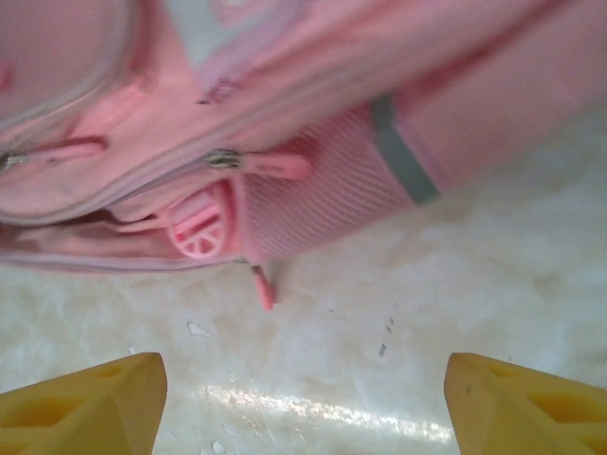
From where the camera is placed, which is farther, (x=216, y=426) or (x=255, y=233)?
(x=216, y=426)

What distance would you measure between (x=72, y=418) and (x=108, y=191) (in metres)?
0.14

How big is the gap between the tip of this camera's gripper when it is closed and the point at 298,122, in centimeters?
10.1

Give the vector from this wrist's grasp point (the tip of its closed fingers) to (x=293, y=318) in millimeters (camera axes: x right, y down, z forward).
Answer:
(-6, 13, 117)

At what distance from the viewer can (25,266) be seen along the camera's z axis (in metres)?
0.21

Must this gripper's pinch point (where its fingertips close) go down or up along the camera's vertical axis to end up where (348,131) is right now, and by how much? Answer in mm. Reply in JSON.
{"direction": "up", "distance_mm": 76}

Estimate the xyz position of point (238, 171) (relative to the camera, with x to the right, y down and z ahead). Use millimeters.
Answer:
(-29, -27, 165)

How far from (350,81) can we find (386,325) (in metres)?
0.12

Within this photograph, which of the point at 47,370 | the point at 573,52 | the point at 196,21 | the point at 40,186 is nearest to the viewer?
the point at 573,52

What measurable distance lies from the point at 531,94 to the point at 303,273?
13.3 cm

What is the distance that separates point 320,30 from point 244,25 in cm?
3.0

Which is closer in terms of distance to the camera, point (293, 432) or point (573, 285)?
point (573, 285)

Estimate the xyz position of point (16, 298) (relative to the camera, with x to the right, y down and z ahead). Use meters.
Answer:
(-0.220, 0.051, 0.283)

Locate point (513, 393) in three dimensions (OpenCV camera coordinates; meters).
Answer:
(0.039, 0.031, 0.069)

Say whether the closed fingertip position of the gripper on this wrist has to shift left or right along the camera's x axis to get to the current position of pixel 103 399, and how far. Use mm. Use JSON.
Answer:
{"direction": "left", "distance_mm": 37}

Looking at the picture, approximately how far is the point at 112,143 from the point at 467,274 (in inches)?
7.10

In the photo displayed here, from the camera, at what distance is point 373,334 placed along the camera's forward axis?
0.20 metres

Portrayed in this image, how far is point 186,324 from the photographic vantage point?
23.3 cm

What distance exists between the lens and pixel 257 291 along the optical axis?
8.54 inches

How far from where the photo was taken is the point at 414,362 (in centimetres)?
18.9

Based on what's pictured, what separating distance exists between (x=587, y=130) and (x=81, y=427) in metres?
0.21

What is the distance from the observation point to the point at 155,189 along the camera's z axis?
6.98 inches

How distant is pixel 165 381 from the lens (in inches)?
3.70

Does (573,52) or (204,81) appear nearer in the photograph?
(573,52)

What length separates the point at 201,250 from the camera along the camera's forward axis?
182mm

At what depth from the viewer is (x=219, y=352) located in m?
0.23

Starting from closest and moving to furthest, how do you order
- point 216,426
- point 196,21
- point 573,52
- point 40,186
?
point 573,52, point 196,21, point 40,186, point 216,426
